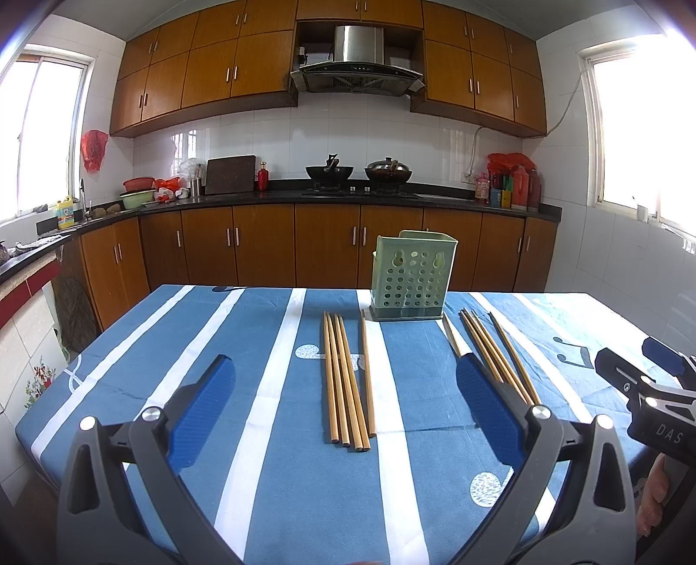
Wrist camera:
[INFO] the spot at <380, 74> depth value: 129.2 centimetres
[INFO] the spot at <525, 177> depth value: 157.0 centimetres
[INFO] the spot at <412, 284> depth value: 42.4 centimetres
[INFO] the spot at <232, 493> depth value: 15.4 centimetres
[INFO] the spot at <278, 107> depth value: 167.7 centimetres
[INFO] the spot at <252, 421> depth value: 23.4 centimetres
